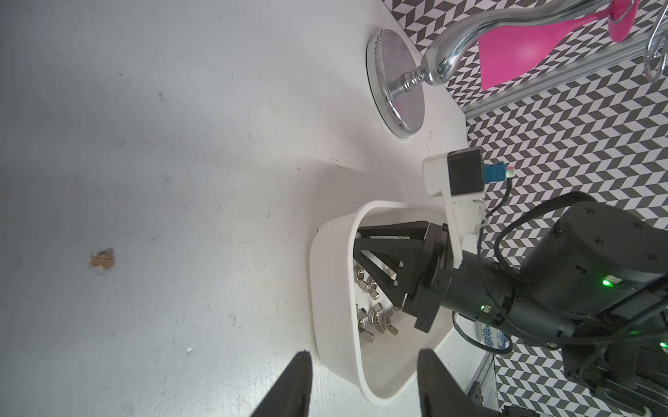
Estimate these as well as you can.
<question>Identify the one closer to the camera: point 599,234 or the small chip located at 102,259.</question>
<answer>The small chip located at 102,259.</answer>
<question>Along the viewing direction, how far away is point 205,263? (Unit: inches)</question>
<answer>6.3 inches.</answer>
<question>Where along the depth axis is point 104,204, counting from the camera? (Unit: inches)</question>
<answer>5.0 inches.</answer>
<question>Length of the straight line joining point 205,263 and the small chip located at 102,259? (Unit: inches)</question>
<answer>2.0 inches.</answer>
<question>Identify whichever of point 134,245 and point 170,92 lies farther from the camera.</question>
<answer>Point 170,92.</answer>
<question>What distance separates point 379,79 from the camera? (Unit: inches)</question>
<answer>13.2 inches.</answer>
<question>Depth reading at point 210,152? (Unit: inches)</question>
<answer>6.7 inches.</answer>
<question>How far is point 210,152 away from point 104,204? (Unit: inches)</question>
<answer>2.6 inches.</answer>
